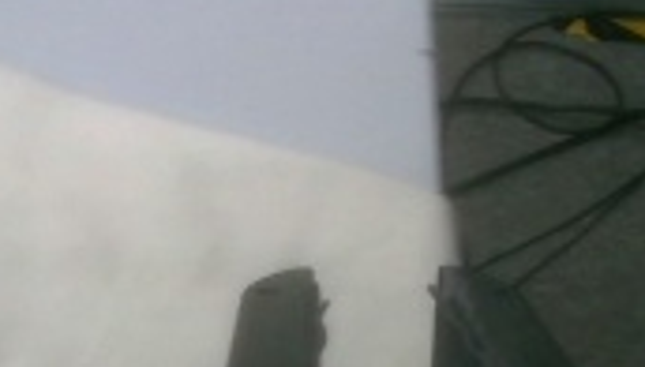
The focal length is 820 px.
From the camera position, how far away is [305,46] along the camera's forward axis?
20.8 centimetres

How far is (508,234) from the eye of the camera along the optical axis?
1.005 meters

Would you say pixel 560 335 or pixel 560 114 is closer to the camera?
pixel 560 335

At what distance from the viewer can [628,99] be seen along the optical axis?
1.165m

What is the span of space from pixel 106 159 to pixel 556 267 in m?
0.873

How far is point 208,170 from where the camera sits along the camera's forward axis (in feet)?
0.581

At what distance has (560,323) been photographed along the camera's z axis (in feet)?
3.048

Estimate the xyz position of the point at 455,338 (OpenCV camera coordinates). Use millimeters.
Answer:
(14, 17, 87)

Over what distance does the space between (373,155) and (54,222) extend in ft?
0.232

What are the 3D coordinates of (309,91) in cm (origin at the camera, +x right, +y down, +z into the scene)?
(-0.3, -2.1, 19.8)

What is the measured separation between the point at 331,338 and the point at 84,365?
46 mm

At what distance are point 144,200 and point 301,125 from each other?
42 millimetres

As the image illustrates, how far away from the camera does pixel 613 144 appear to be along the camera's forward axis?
3.643ft

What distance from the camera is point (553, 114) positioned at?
1.137 metres

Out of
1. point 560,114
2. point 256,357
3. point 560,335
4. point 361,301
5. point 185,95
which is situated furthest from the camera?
point 560,114

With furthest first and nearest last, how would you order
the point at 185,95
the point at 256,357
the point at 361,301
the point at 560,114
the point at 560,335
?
the point at 560,114 > the point at 560,335 > the point at 185,95 > the point at 361,301 > the point at 256,357

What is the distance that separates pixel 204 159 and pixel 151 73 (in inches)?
1.28

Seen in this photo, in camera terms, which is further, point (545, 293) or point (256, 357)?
point (545, 293)

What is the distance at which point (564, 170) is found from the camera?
3.534 ft

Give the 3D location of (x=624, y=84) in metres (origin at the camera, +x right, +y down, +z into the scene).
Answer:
(0.425, -0.137, 1.183)

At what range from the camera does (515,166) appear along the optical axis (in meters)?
1.075

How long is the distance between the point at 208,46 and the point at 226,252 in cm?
6.4
